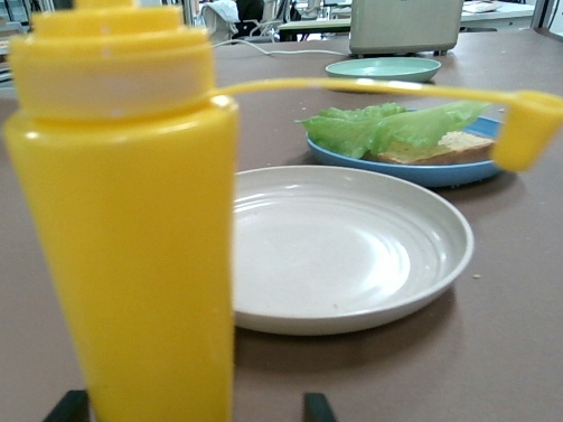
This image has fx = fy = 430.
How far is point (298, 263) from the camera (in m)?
0.270
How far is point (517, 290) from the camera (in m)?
0.237
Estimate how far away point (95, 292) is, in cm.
8.5
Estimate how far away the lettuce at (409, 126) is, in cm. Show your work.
True span ≈ 14.1 cm
Edges: (308, 135), (471, 122)
Span in the image = sqrt((471 - 308)^2 + (135 - 122)^2) = 164 px
Distance from the camera = focal length * true span / span in the image = 430 * 14.1 / 164 = 37.0 cm
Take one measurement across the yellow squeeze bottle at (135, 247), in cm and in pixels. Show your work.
True span ≈ 3.9 cm
Edges: (44, 249), (230, 245)
Span in the image = sqrt((230 - 44)^2 + (249 - 245)^2) = 186 px
